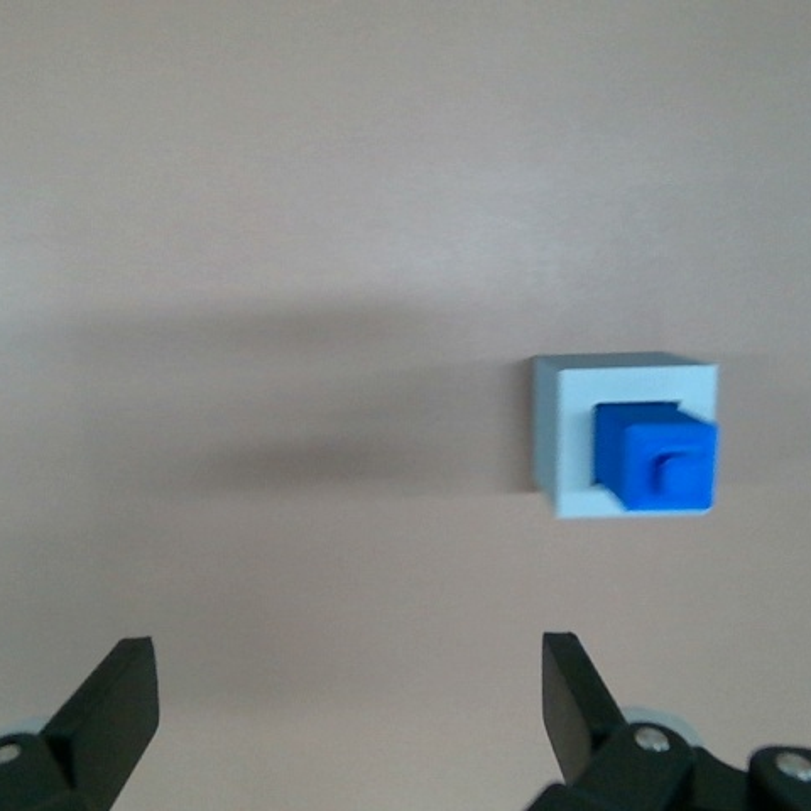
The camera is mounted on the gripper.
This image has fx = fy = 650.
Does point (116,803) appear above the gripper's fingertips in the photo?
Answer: No.
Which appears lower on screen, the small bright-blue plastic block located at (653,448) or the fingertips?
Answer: The fingertips.
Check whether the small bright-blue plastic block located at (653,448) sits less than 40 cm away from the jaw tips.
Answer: Yes.
